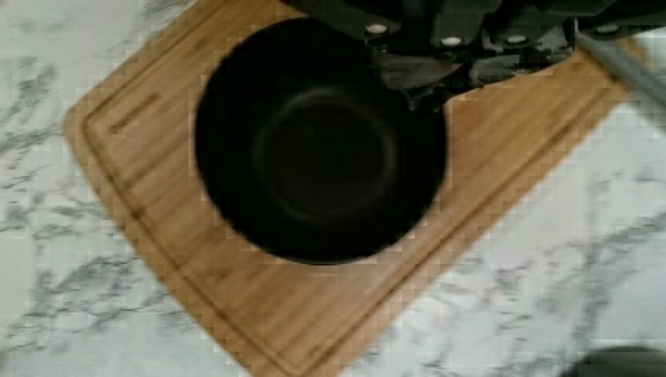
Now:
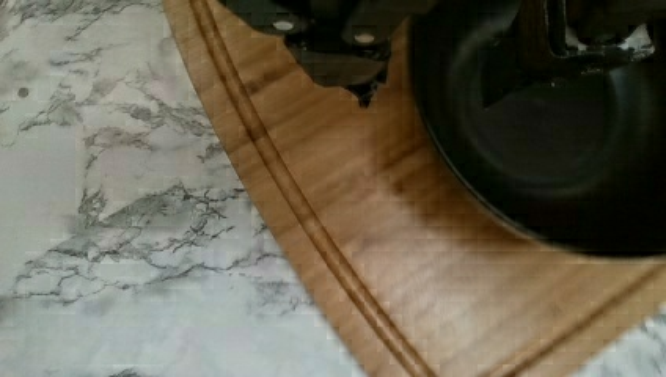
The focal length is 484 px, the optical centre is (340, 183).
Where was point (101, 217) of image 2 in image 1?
[52, 287]
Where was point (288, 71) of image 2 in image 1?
[154, 165]
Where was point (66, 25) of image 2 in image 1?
[8, 159]
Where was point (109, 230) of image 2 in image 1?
[59, 295]
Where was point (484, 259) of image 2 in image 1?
[305, 271]
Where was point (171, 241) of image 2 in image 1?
[100, 295]
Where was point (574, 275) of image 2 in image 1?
[368, 270]
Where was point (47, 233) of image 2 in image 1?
[20, 304]
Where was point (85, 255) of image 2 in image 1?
[47, 314]
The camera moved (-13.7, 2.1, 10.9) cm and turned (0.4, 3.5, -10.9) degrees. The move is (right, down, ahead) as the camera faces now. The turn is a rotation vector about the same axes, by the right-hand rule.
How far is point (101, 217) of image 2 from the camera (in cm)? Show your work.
Same point in image 1: (52, 287)
Lens distortion: small
Corrected for the turn = (52, 287) rotated by (-0.4, -3.5, 10.9) degrees = (-6, 233)
Parallax in x = -6 - 101 = -107 px
Pixels from centre = -6 - 340 = -346 px
Depth = (focal length * move right - pixels from centre * move ahead) / parallax = (484 * (-13.7) - (-346) * 10.9) / (-107) = (-6630.8 - (-3771.4)) / (-107) = -2859.4 / (-107) = 26.7 cm
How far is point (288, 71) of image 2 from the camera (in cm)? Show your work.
Same point in image 1: (154, 165)
Lens distortion: small
Corrected for the turn = (154, 165) rotated by (-0.4, -3.5, 10.9) degrees = (126, 129)
Parallax in x = 126 - 288 = -162 px
Pixels from centre = 126 - 340 = -214 px
Depth = (focal length * move right - pixels from centre * move ahead) / parallax = (484 * (-13.7) - (-214) * 10.9) / (-162) = (-6630.8 - (-2332.6)) / (-162) = -4298.2 / (-162) = 26.5 cm
